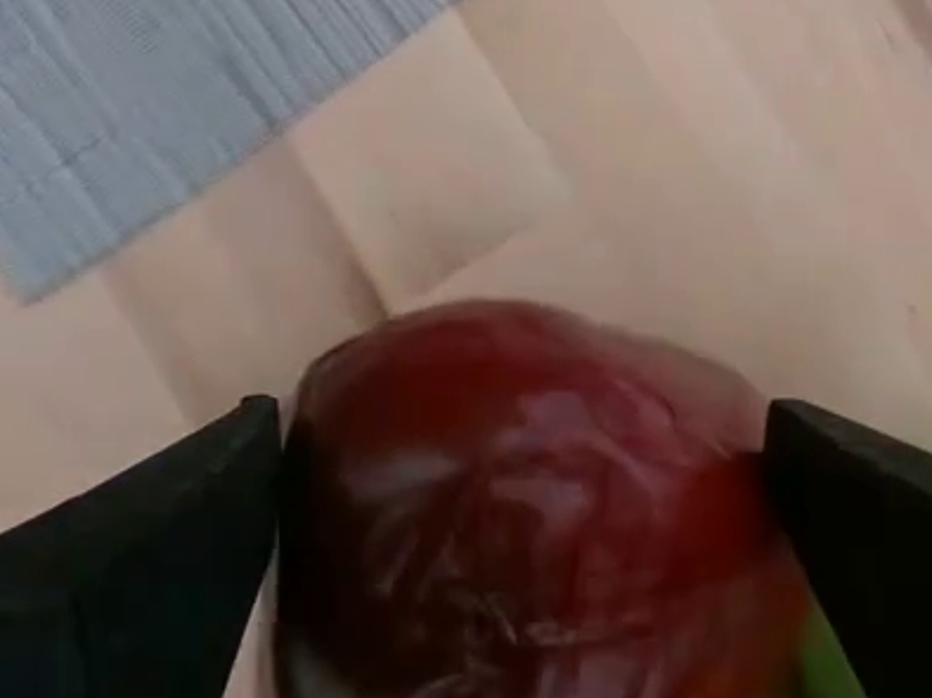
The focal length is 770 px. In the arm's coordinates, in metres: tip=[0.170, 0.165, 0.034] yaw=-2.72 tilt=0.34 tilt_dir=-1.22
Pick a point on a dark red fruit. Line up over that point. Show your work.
Dark red fruit: pixel (526, 505)
Spot straight below the gripper: (539, 424)
Gap right in the picture ≈ -0.003 m
Gap up in the picture ≈ -0.005 m
Picture right, in the arm's axes = (cos(yaw), sin(yaw)) = (cos(-2.72), sin(-2.72)) = (-0.912, -0.409)
Picture up, in the arm's axes = (-sin(yaw), cos(yaw)) = (0.409, -0.912)
Move = gap right * picture right + gap up * picture up = -0.003 * (-0.912, -0.409) + (-0.005) * (0.409, -0.912) = (0.001, 0.006) m
Goal = tip + move = (0.170, 0.165) + (0.001, 0.006) = (0.171, 0.171) m
Length of the move = sqrt(0.001^2 + 0.006^2) = 0.006 m
Lined up already (within 0.02 m)? 0.006 < 0.02, so yes
